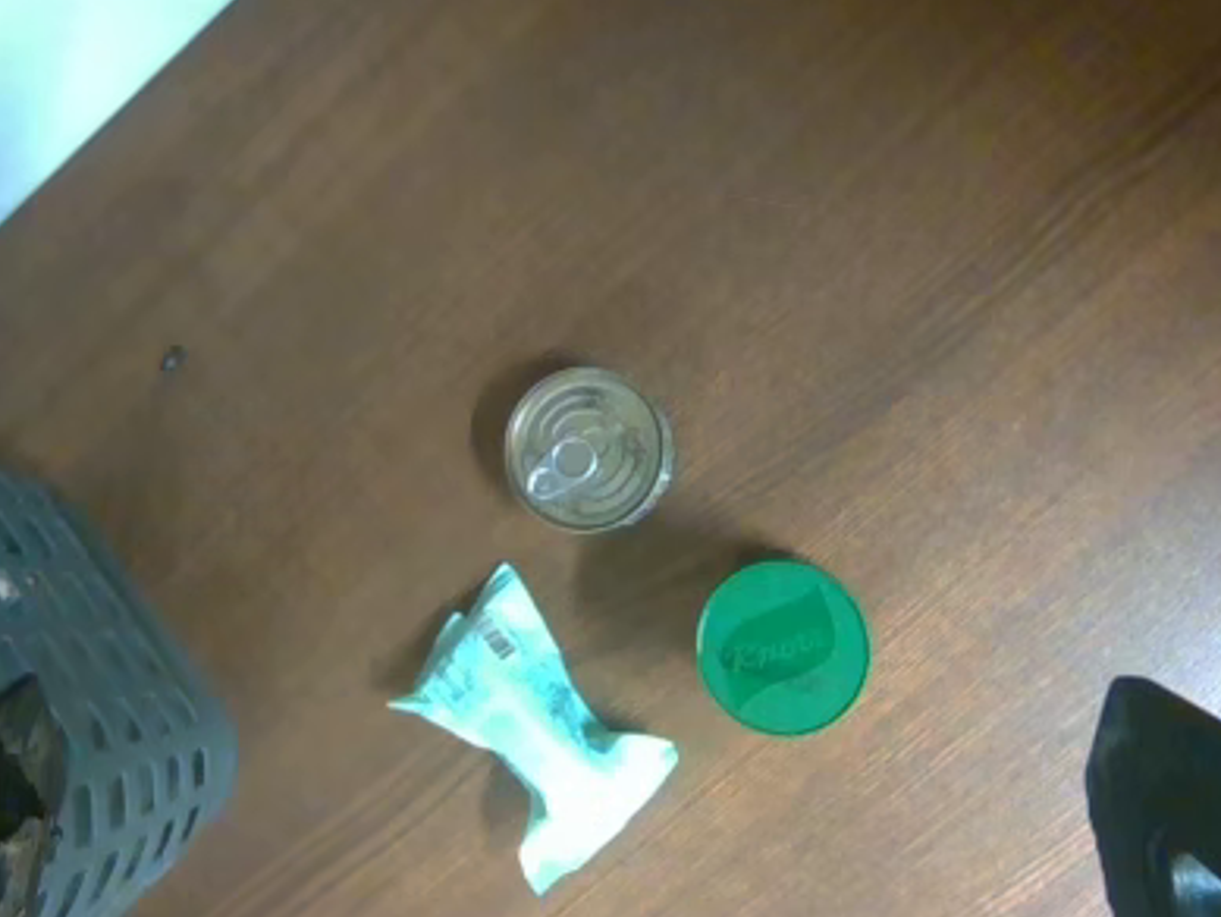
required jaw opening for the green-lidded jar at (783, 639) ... 63 millimeters.
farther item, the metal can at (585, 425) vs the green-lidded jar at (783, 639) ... The metal can.
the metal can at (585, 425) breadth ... 77 millimeters.
